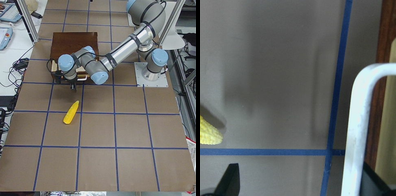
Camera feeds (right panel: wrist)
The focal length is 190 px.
| side shift to align with the white handle at (x=355, y=123) | Right: 42 millimetres. |
| Camera frame vertical offset sign from the gripper's centerline for the white handle at (x=355, y=123) | Up. |
